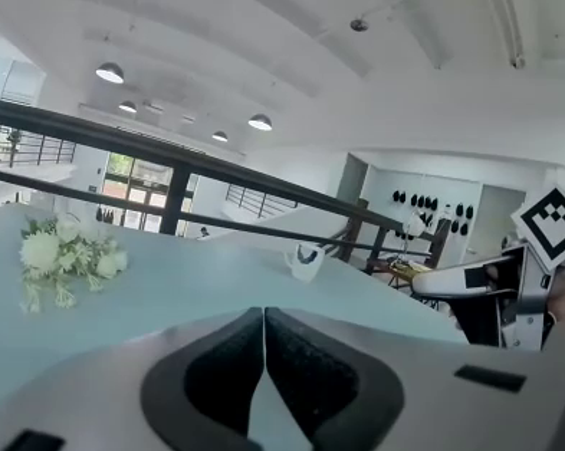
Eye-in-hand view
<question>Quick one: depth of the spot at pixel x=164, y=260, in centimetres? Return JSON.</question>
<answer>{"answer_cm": 41.2}</answer>
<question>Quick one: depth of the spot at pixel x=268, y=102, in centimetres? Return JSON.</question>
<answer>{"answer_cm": 474.1}</answer>
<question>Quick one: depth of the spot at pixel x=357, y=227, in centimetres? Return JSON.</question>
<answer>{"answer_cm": 346.2}</answer>
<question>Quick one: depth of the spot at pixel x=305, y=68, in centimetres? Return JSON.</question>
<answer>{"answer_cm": 347.7}</answer>
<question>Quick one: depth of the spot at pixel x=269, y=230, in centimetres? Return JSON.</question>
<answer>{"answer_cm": 95.3}</answer>
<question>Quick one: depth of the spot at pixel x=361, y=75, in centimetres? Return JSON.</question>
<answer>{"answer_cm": 329.5}</answer>
